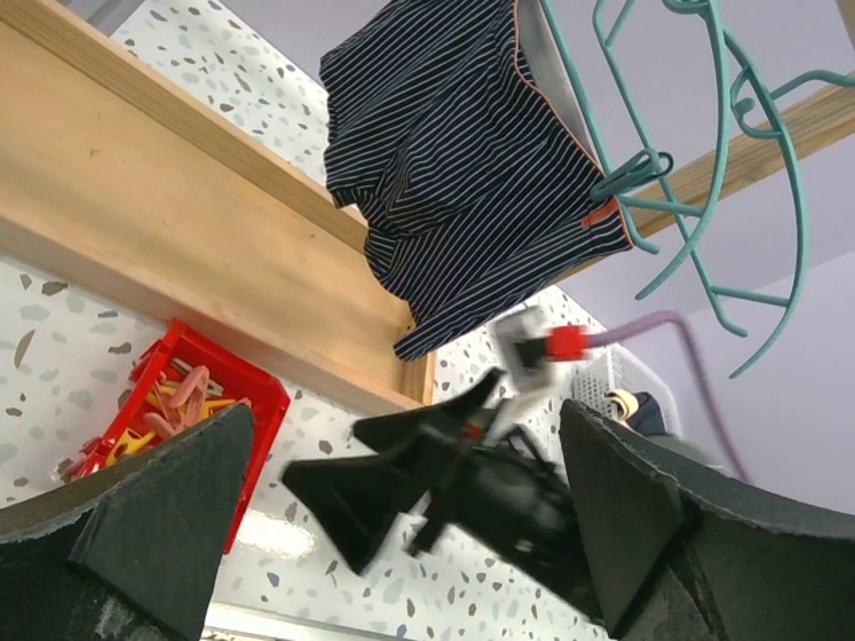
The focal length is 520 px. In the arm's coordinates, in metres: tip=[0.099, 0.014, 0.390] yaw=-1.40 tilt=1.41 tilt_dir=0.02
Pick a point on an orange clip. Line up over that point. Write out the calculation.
Orange clip: pixel (601, 214)
Spot straight below the gripper: (77, 535)
Error right in the picture ≈ 0.195 m
Error up in the picture ≈ 0.201 m
Picture right, in the arm's axes = (cos(yaw), sin(yaw)) = (cos(-1.40), sin(-1.40)) = (0.170, -0.985)
Picture up, in the arm's axes = (-sin(yaw), cos(yaw)) = (0.985, 0.170)
Move = error right · picture right + error up · picture up = 0.195 · (0.170, -0.985) + 0.201 · (0.985, 0.170) = (0.231, -0.158) m
Goal = tip + move = (0.099, 0.014) + (0.231, -0.158) = (0.330, -0.144) m
Length of the move = √(0.231² + (-0.158)²) = 0.280 m
Lined up to begin with (within 0.02 m)? 0.280 ≥ 0.02, so no
